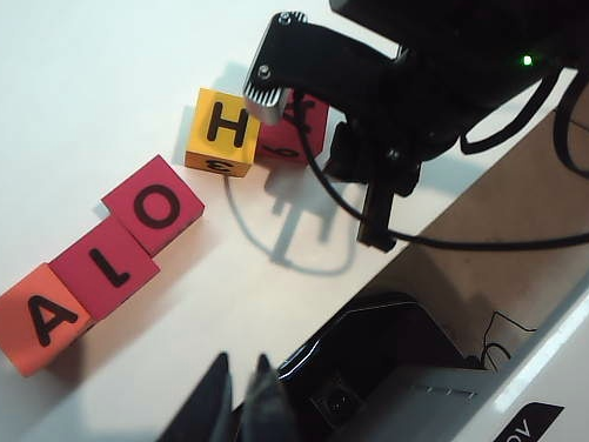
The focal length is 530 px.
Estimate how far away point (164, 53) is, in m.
0.46
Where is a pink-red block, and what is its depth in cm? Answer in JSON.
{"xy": [152, 203], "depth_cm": 37.5}
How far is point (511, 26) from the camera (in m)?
0.23
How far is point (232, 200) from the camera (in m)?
0.44
